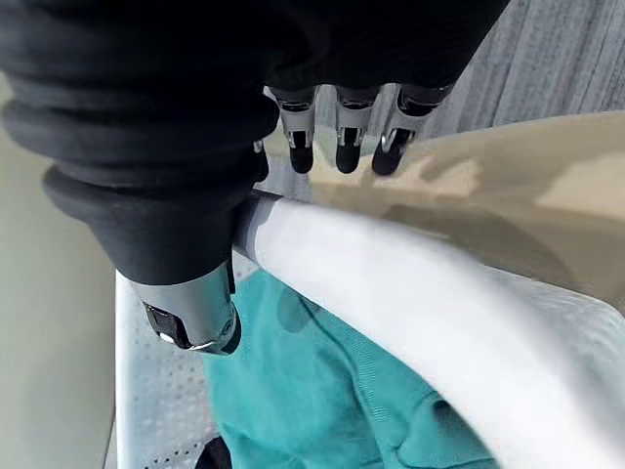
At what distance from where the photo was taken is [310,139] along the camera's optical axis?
0.151 meters

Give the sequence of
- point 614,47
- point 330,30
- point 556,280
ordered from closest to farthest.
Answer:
point 330,30, point 556,280, point 614,47

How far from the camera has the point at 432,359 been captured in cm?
6.3

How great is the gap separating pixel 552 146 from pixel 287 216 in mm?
169

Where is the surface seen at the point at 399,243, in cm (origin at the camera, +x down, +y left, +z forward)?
(0.0, -2.3, 7.1)

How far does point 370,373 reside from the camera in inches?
4.54

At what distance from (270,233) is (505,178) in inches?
6.65

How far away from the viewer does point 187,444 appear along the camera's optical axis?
252mm

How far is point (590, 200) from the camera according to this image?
16.5 cm

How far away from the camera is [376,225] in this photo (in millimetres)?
76

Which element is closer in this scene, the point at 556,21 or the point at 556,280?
the point at 556,280

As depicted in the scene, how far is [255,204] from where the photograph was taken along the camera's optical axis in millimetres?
83

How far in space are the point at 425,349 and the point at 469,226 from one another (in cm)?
12.7

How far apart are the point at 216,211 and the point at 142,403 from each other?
231 mm

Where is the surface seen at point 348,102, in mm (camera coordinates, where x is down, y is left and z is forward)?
(-63, -20, 131)

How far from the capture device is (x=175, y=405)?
0.243 meters

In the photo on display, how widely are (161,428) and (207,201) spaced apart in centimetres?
25.5

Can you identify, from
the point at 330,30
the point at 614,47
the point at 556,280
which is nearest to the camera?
the point at 330,30

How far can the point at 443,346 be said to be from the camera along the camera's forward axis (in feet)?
0.201

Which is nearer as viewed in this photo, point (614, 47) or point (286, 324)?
point (286, 324)

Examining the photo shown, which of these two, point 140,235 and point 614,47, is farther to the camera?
point 614,47

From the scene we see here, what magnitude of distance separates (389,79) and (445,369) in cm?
6.9

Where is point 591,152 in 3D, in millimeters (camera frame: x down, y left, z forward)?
(-51, -160, 163)
